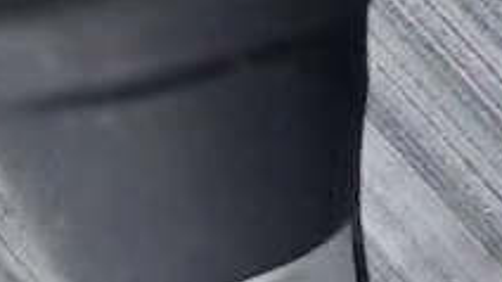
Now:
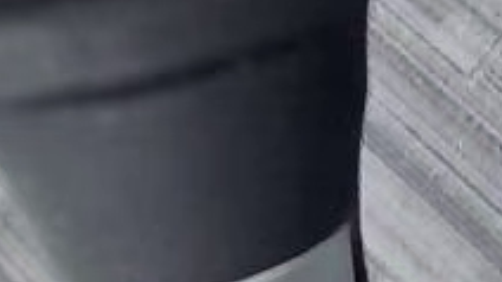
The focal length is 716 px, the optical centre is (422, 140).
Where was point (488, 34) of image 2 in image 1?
out of view
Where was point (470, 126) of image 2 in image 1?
out of view
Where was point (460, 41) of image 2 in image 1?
out of view
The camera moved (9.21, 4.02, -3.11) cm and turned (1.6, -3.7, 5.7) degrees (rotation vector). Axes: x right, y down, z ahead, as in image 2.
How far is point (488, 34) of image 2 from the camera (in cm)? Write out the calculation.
Match in image 1: out of view, so can't triangulate
Depth by eye ≈ 61.3 cm
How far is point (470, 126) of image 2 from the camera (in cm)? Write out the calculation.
Match in image 1: out of view, so can't triangulate
Depth by eye ≈ 62.3 cm
